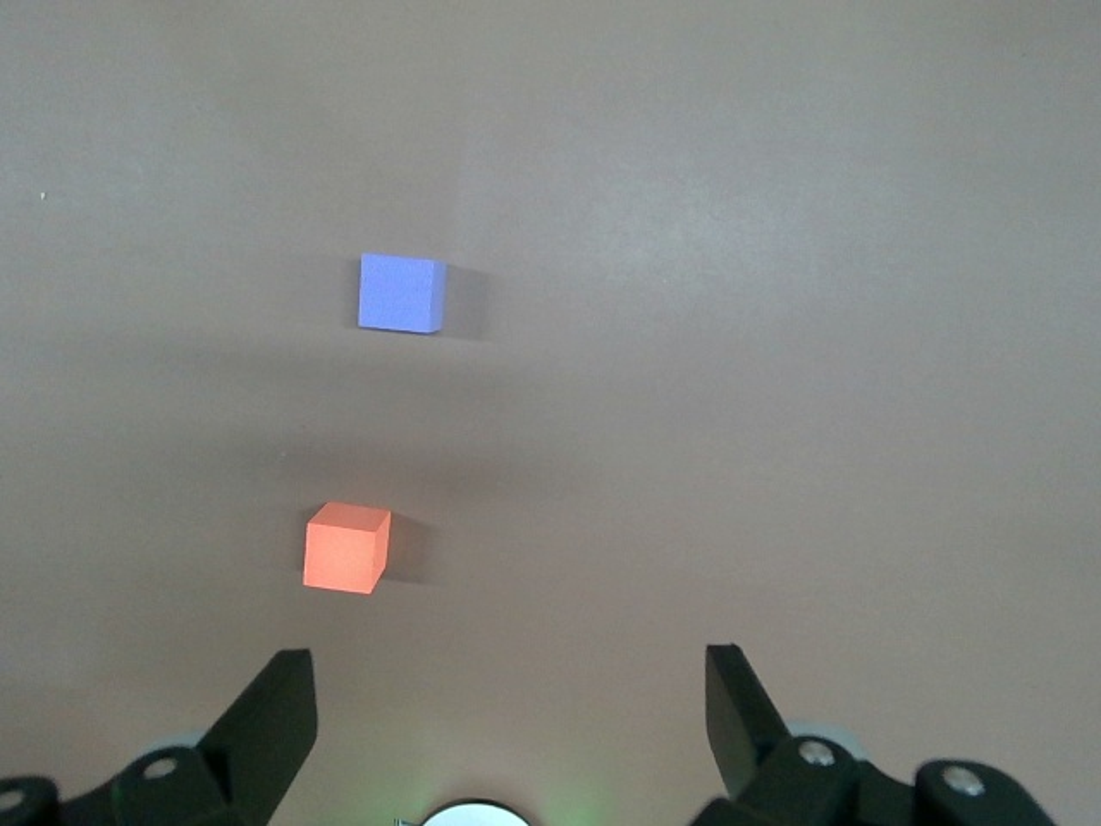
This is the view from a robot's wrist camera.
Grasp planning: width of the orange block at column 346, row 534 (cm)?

roughly 7.0 cm

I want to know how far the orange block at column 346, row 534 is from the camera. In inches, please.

roughly 23.6 in

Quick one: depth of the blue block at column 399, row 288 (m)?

roughly 0.552 m

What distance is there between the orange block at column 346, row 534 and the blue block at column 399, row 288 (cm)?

roughly 22.5 cm

